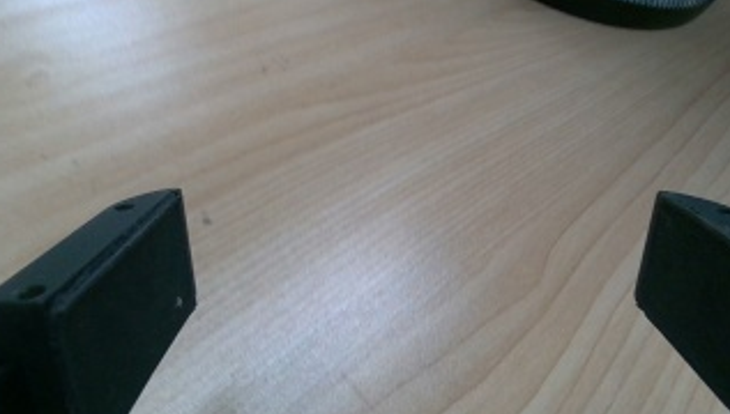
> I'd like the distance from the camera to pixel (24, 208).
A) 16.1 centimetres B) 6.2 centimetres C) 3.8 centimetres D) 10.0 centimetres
A
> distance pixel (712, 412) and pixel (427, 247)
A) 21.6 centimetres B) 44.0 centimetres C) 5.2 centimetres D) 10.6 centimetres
D
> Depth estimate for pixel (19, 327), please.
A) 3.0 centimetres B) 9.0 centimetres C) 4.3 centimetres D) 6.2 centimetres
D
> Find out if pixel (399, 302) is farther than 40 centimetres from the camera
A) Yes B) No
B
